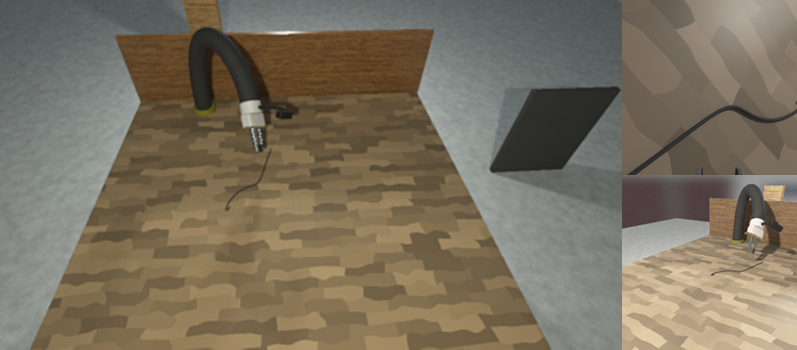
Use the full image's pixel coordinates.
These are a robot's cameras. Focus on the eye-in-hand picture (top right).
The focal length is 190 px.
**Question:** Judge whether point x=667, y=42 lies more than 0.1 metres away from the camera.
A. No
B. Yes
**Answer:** B

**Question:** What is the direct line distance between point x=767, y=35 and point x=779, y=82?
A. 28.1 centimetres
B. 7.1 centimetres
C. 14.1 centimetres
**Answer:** B

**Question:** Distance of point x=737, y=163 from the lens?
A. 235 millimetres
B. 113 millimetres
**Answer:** A

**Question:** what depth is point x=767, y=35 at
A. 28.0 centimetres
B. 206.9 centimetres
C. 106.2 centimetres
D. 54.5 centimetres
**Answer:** A

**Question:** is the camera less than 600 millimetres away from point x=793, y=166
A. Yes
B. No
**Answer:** A

